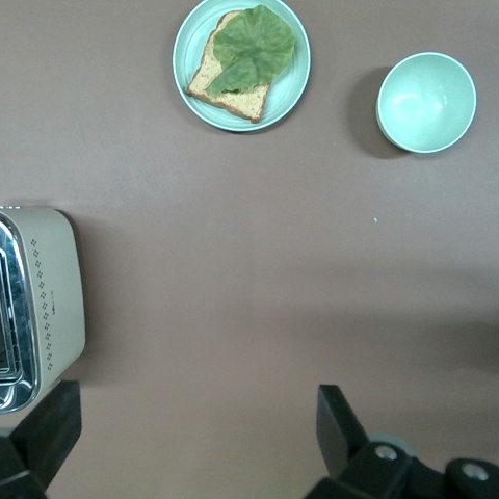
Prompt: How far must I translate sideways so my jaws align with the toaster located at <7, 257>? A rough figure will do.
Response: It comes to 24 centimeters left.

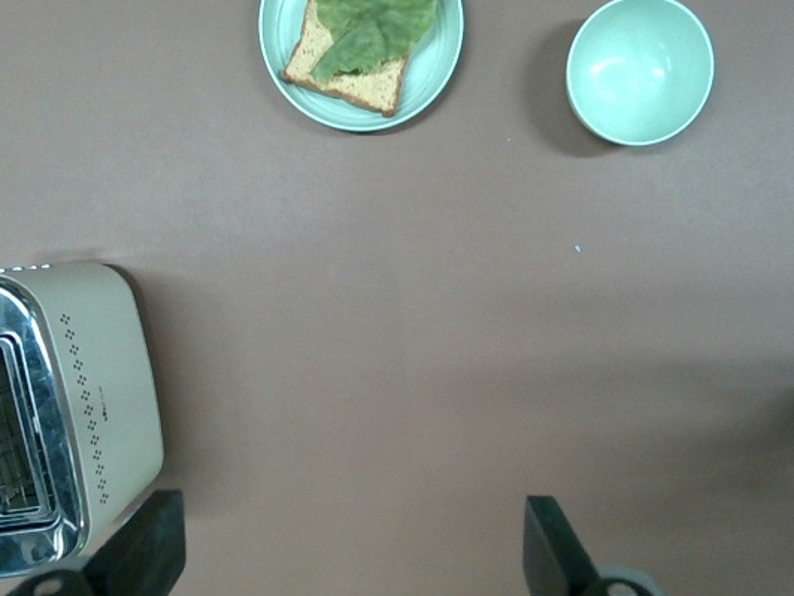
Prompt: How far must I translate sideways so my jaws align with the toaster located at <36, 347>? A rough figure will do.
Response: It comes to 27 centimeters left.

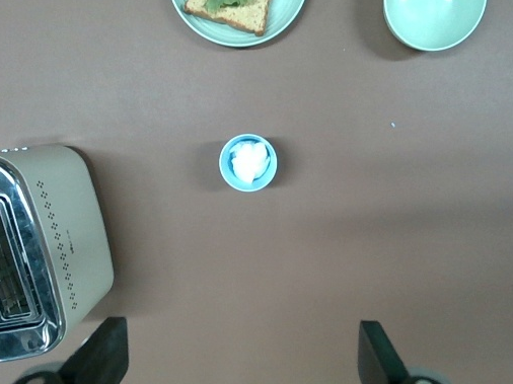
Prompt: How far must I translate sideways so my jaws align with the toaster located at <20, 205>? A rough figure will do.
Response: It comes to 27 centimeters left.

